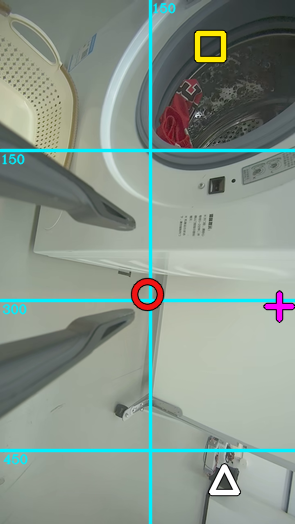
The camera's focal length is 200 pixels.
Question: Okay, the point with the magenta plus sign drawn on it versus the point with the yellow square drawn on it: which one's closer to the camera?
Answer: The point with the yellow square drawn on it.

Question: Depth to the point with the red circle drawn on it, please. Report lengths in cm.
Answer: 100 centimeters.

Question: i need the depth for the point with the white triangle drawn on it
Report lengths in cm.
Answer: 219 centimeters.

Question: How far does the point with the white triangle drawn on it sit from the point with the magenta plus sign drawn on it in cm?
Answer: 287 centimeters.

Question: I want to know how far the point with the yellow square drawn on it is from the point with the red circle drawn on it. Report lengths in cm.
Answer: 86 centimeters.

